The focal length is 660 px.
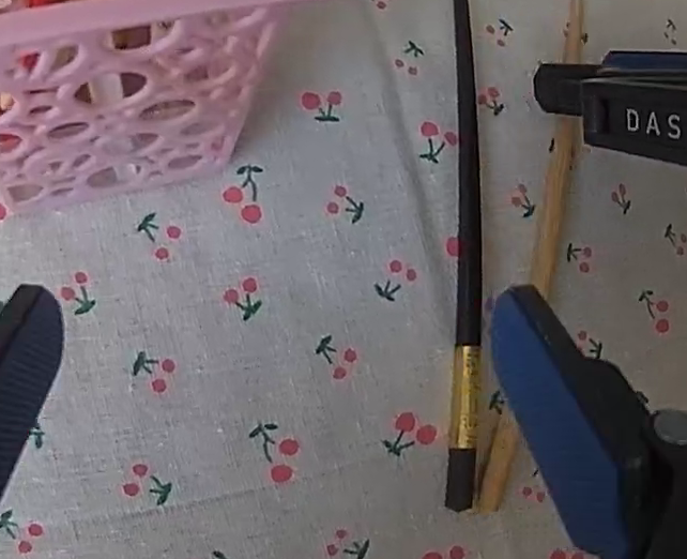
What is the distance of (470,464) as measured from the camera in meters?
0.196

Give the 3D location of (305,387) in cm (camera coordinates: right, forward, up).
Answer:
(-1.1, 19.2, -3.2)

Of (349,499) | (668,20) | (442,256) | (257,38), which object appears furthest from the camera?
(668,20)

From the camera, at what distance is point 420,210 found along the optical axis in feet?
0.704

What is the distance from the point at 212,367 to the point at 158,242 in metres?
0.040

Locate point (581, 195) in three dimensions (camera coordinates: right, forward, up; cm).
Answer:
(9.0, 23.7, 2.8)

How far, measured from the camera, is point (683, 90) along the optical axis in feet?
0.449

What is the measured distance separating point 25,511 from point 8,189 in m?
0.090

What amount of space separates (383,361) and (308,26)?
0.116 metres

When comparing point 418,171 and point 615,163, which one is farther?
point 615,163

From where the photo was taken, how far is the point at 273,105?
206 mm

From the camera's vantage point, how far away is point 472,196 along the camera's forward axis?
0.217 metres

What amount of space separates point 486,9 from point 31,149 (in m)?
0.185

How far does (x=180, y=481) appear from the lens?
0.176 metres

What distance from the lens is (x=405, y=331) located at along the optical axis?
0.205m

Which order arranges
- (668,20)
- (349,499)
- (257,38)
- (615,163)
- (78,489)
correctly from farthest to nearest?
(668,20)
(615,163)
(349,499)
(78,489)
(257,38)

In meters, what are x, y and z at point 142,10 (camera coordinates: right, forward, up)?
(-0.032, 0.094, 0.042)

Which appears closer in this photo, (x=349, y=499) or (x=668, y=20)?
(x=349, y=499)

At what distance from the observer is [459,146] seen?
0.224m

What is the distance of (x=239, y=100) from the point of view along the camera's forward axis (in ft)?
0.486

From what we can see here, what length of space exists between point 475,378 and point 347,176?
0.250ft

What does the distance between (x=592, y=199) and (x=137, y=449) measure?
0.180m

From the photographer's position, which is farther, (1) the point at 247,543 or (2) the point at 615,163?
(2) the point at 615,163
